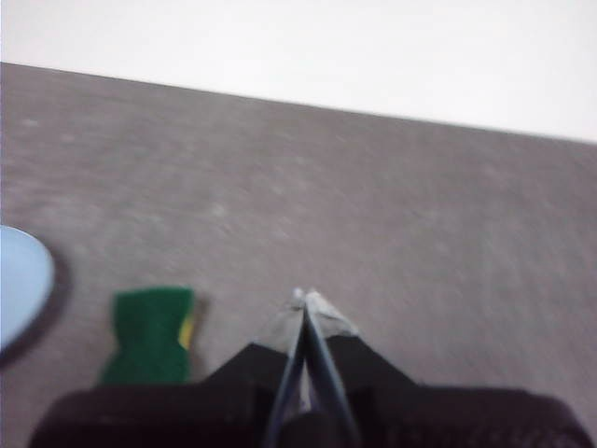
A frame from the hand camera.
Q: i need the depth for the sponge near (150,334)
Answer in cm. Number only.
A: 35.3
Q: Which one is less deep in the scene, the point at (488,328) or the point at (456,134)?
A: point at (488,328)
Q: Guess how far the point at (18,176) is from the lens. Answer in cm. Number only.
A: 54.5
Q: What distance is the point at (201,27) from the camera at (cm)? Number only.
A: 73.1
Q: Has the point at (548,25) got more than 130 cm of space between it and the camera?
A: No
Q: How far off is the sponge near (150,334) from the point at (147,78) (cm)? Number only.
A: 60.5
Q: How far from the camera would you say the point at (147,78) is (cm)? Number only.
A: 80.3
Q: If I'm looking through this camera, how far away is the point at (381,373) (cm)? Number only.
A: 8.4
